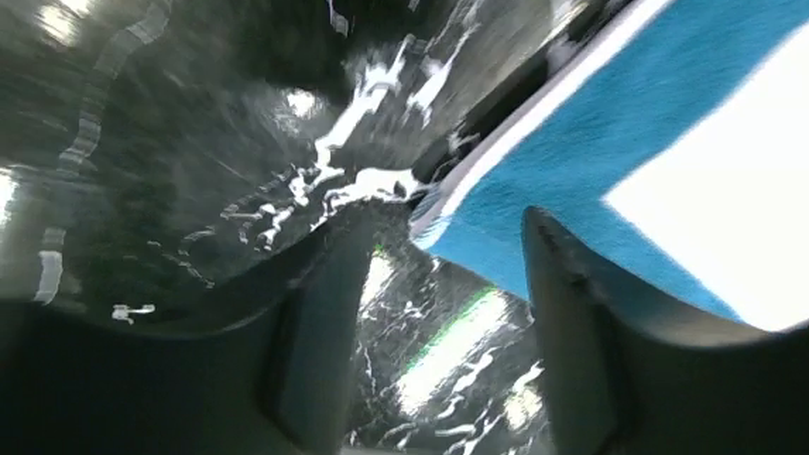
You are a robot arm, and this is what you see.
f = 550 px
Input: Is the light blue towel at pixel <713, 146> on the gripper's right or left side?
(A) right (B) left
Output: (A)
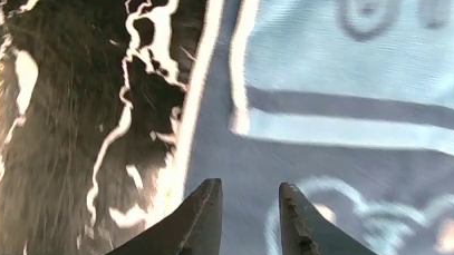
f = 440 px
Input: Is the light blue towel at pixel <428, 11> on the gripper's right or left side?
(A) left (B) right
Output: (B)
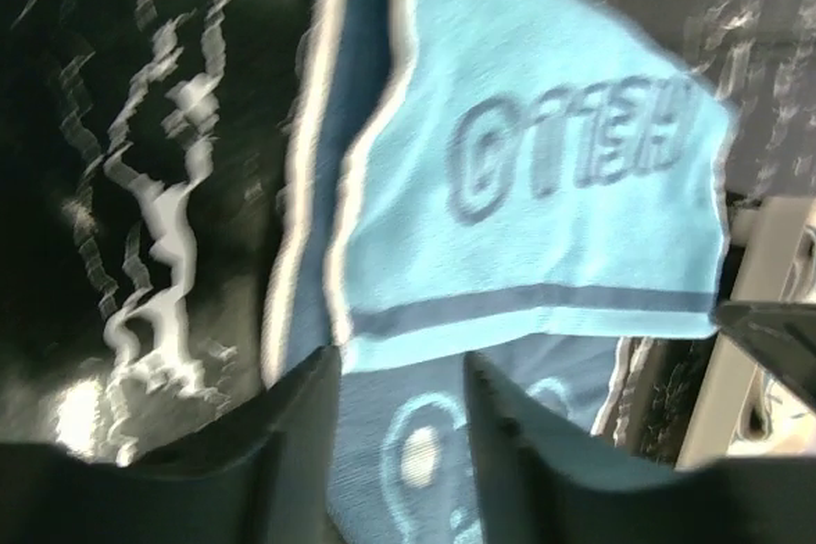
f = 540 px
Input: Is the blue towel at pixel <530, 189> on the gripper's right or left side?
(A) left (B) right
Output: (B)
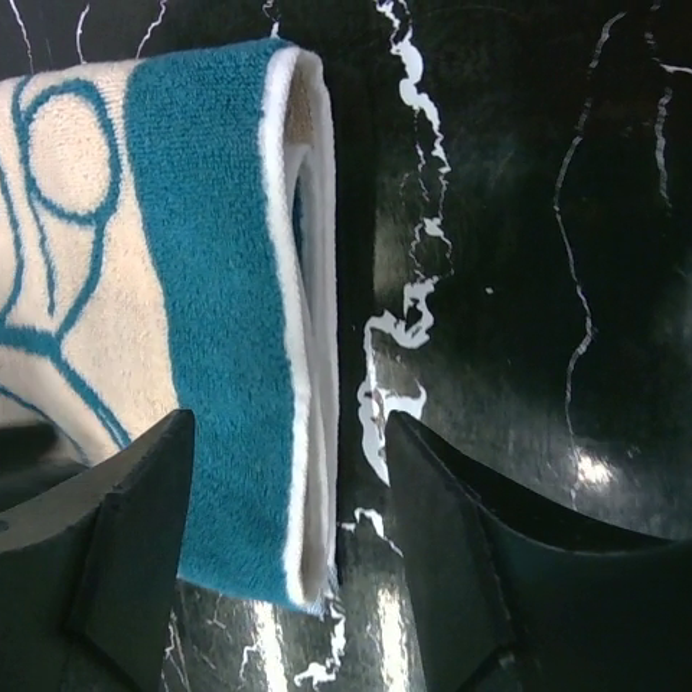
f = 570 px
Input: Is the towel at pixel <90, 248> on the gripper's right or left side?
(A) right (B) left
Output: (B)
